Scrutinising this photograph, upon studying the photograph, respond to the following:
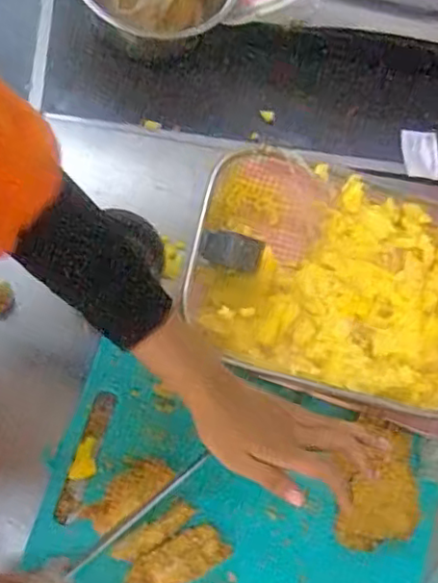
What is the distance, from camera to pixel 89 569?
506 mm

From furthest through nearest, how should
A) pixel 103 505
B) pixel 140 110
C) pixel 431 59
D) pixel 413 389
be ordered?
pixel 140 110 > pixel 431 59 > pixel 413 389 > pixel 103 505

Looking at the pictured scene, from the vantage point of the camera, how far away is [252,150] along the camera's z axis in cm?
63.5

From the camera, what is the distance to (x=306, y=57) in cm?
74.3

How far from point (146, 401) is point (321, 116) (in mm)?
399

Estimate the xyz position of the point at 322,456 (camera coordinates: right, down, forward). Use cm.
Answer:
(8.0, 12.8, 48.0)

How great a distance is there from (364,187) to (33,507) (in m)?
0.42

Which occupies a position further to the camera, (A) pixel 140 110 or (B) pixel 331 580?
(A) pixel 140 110

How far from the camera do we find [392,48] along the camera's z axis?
2.421ft

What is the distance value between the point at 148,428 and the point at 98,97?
1.521 feet

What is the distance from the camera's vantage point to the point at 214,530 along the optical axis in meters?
0.54

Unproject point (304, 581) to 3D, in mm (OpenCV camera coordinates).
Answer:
(79, 264, 550)

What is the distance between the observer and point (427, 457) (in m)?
0.59

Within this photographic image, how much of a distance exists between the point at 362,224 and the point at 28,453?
37.9 cm

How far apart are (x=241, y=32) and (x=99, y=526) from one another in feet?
1.77

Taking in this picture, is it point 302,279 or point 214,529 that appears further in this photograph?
point 302,279

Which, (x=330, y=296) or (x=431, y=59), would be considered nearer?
(x=330, y=296)

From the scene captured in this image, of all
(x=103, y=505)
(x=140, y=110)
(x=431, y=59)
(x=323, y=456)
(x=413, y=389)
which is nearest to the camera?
(x=323, y=456)

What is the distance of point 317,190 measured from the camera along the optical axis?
63.8 cm

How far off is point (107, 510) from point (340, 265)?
12.20 inches

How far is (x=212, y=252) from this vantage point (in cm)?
59.0

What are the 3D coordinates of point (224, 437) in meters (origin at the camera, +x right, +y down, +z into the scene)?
(0.005, 0.114, 0.481)

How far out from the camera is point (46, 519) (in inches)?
20.76
